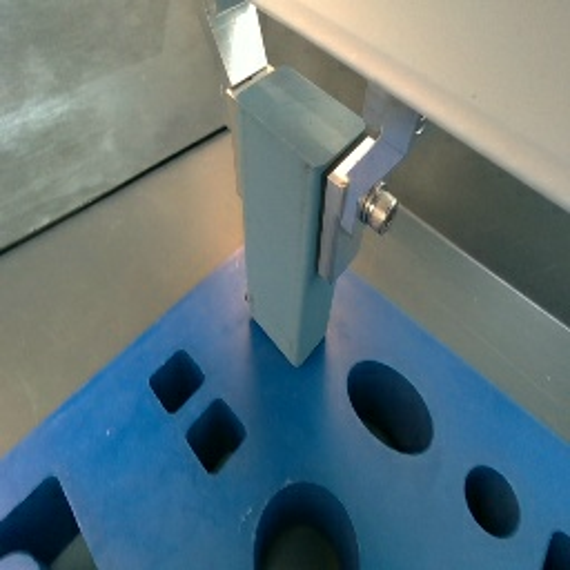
Which one is closer up, the point at column 433, row 30 or the point at column 141, row 359? Answer in a sentence.
From the camera's viewpoint, the closer of the point at column 433, row 30 and the point at column 141, row 359 is the point at column 433, row 30.
Can you estimate how far the point at column 364, row 392 is from the point at column 141, row 359? In cm, please. Answer in a sentence.
The segment joining the point at column 141, row 359 and the point at column 364, row 392 has a length of 12.6 cm.
If you measured straight from the point at column 415, row 268 to the point at column 419, row 339 with a ruler, what would you get? In cm, please. Answer in a sentence.
Between the point at column 415, row 268 and the point at column 419, row 339, the distance is 10.8 cm.
The point at column 415, row 268 and the point at column 364, row 392: which of them is farther from the lens? Answer in a sentence.
Comparing the point at column 415, row 268 with the point at column 364, row 392, the object at greater depth is the point at column 415, row 268.
How far does the point at column 419, row 339 lie from the point of view of this shot? In cm, please. Answer in a sentence.
From the lens, the point at column 419, row 339 is about 19.3 cm away.
checking depth order, the point at column 388, row 468 or the point at column 339, row 116 nearer the camera? Answer in a sentence.
Between the point at column 339, row 116 and the point at column 388, row 468, the nearer to the camera turns out to be the point at column 339, row 116.
dist the point at column 433, row 30 to the point at column 388, row 468? In cm, please. Answer in a sentence.
The point at column 388, row 468 lies at a distance from the point at column 433, row 30 of about 13.5 cm.
